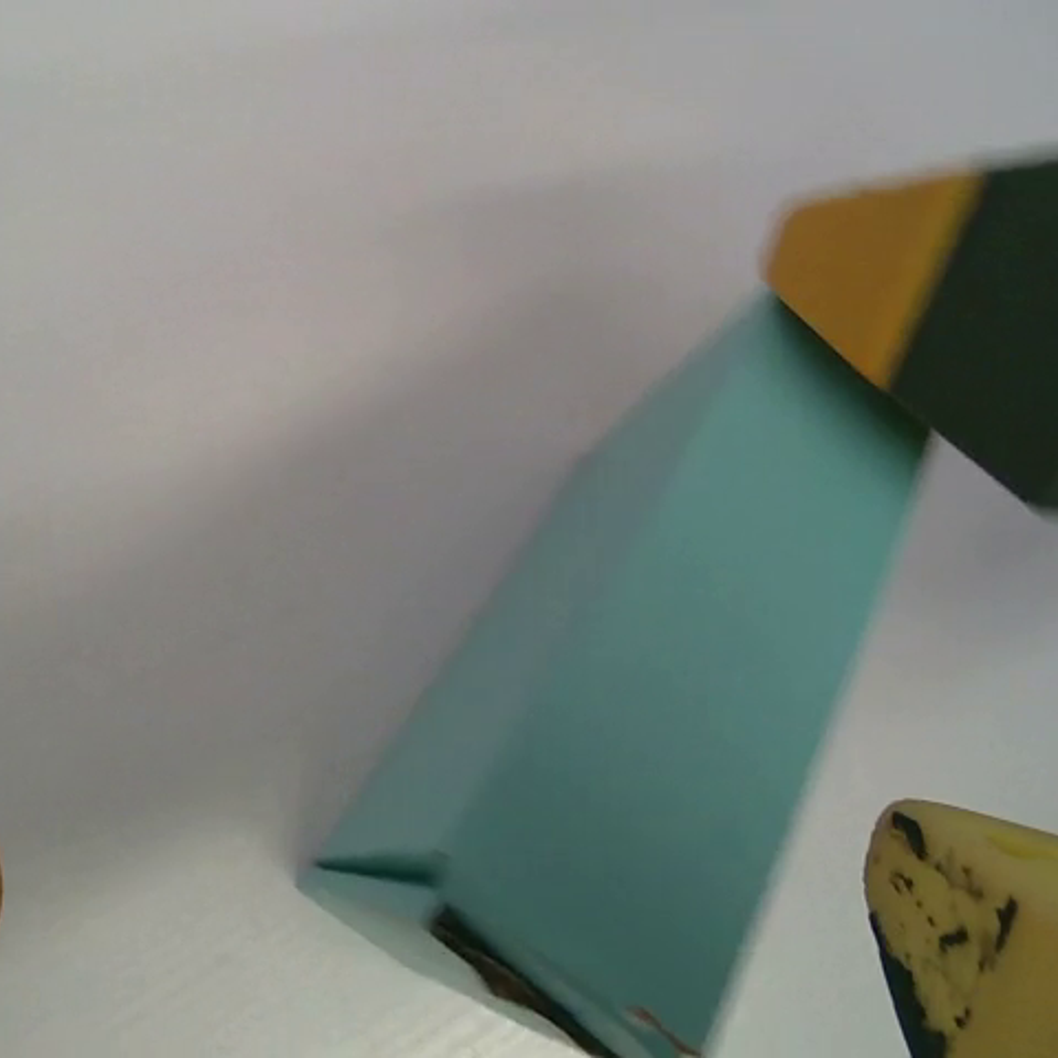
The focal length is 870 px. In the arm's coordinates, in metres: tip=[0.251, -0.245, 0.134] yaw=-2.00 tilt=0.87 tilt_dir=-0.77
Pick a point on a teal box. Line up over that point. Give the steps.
Teal box: pixel (556, 847)
Going straight down, the gripper lands at: (244, 846)
Gap right in the picture ~ 0.024 m
Gap up in the picture ~ 0.000 m
Picture right, in the arm's axes = (cos(yaw), sin(yaw)) = (cos(-2.00), sin(-2.00)) = (-0.416, -0.909)
Picture up, in the arm's axes = (-sin(yaw), cos(yaw)) = (0.909, -0.416)
Move = gap right * picture right + gap up * picture up = 0.024 * (-0.416, -0.909) + 0.000 * (0.909, -0.416) = (-0.010, -0.022) m
Goal = tip + move = (0.251, -0.245) + (-0.010, -0.022) = (0.241, -0.267) m
Length of the move = sqrt((-0.010)**2 + (-0.022)**2) = 0.024 m
Lined up before the move (within 0.02 m)? 0.024 >= 0.02, so no
